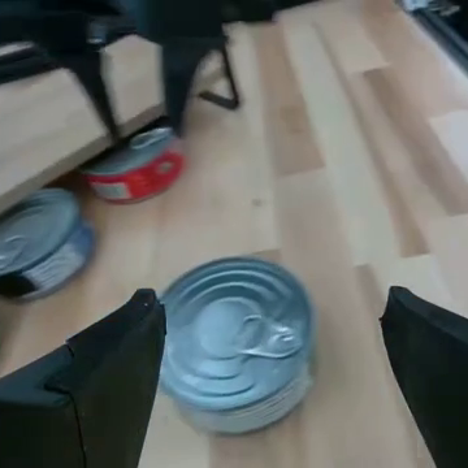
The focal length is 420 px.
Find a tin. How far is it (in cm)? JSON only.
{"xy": [237, 339], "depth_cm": 19.8}
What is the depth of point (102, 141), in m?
0.347
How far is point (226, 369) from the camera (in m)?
0.190
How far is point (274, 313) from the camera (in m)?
0.201
